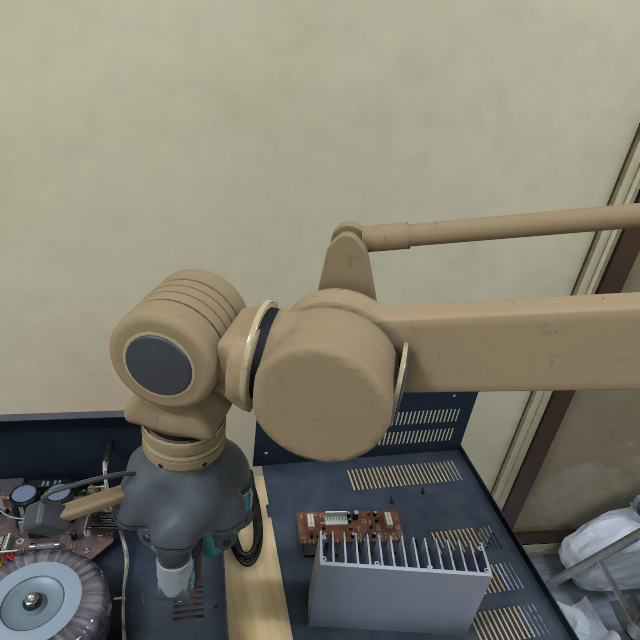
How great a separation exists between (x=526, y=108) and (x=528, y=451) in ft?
2.64

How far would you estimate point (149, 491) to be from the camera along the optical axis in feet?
1.28

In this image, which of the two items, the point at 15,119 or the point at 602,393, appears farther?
the point at 602,393

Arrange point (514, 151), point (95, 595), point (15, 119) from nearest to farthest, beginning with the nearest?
point (95, 595)
point (15, 119)
point (514, 151)

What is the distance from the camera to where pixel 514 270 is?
1.07 meters

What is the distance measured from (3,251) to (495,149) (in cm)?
83.8

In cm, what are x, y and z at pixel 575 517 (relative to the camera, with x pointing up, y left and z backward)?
(-54.8, -70.9, -152.3)

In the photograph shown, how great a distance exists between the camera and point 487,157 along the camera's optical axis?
93.8 centimetres

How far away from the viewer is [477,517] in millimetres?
746

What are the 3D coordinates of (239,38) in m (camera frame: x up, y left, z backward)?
(0.405, 0.116, -0.790)

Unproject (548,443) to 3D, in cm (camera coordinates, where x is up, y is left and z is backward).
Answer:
(-29.6, -54.7, -131.5)

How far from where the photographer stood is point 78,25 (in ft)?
2.47

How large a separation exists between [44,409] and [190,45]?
0.73 meters

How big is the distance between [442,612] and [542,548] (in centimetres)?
116.1

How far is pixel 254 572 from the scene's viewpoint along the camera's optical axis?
2.096 ft

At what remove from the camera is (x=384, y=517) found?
2.348ft

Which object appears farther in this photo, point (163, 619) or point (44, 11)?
point (44, 11)

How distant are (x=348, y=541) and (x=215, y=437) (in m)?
0.37

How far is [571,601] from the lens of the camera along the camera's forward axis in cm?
146.6

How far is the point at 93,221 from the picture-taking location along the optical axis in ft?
2.95

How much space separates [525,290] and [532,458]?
0.47m

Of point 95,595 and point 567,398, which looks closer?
point 95,595

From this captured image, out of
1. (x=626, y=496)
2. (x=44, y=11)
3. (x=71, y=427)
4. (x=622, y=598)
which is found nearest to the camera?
(x=71, y=427)
